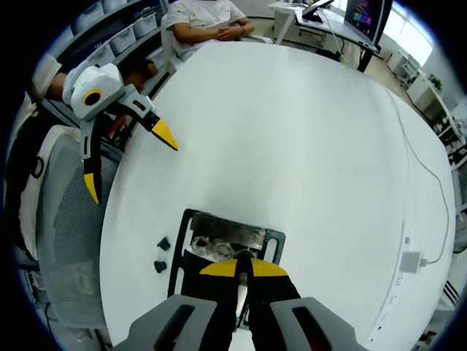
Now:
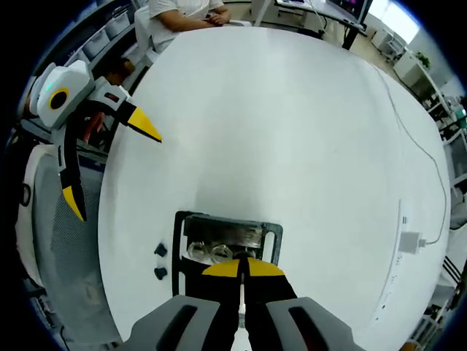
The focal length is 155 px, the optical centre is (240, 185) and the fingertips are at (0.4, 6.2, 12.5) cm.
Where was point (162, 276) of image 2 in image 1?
[161, 269]
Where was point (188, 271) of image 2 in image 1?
[187, 268]
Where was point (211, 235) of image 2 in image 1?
[217, 231]
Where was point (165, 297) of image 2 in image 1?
[160, 291]
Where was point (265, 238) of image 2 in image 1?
[267, 243]
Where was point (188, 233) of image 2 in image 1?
[195, 227]
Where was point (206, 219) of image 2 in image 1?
[213, 216]
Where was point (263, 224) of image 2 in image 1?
[267, 229]
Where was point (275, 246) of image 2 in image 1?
[276, 252]
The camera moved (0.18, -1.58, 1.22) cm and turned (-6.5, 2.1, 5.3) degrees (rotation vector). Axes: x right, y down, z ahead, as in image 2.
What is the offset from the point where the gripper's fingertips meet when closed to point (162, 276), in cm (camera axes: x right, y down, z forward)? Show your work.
Same point in image 1: (161, 269)
Lens distortion: large, but it has little effect on this depth
Without the rotation = (161, 269) rotated by (6.5, -2.1, -5.3) degrees = (165, 256)
Disparity in y = 256 − 276 = -20 px
Pixels from centre = 256 − 185 = 71 px
Depth = (focal length × move down − pixels from centre × move ahead) ÷ disparity = (155 × (-1.58) − 71 × 1.22) ÷ (-20) = (-244.9 − 86.62) ÷ (-20) = -331.52 ÷ (-20) = 16.6 cm
Right of the camera ≈ -10.7 cm
Down from the camera ≈ 12.4 cm
From the fingertips = (right, down, depth) − fingertips = (-10.7, 12.4, 16.6) − (0.4, 6.2, 12.5) = (-11.1, 6.2, 4.1) cm
Would closing now pinch that exact spot? no
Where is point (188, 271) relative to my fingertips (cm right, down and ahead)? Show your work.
Same point in image 1: (187, 268)
Lens distortion: large, but it has little effect on this depth
Without the rotation = (187, 268) rotated by (6.5, -2.1, -5.3) degrees = (190, 252)
Disparity in y = 252 − 271 = -19 px
Pixels from centre = 252 − 185 = 67 px
Depth = (focal length × move down − pixels from centre × move ahead) ÷ disparity = (155 × (-1.58) − 67 × 1.22) ÷ (-19) = (-244.9 − 81.74) ÷ (-19) = -326.64 ÷ (-19) = 17.2 cm
Right of the camera ≈ -6.8 cm
Down from the camera ≈ 11.3 cm
From the fingertips = (right, down, depth) − fingertips = (-6.8, 11.3, 17.2) − (0.4, 6.2, 12.5) = (-7.2, 5.1, 4.7) cm
Would closing now pinch that exact spot? no
